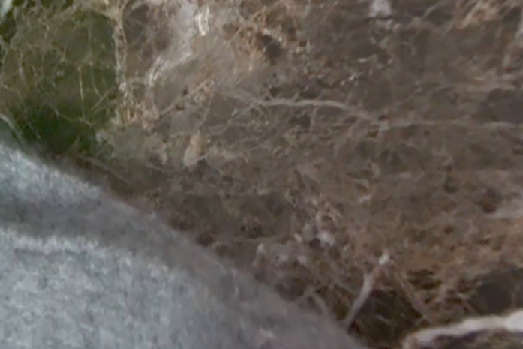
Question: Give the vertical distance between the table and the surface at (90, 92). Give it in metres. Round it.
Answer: 0.00

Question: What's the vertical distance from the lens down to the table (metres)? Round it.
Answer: 0.17

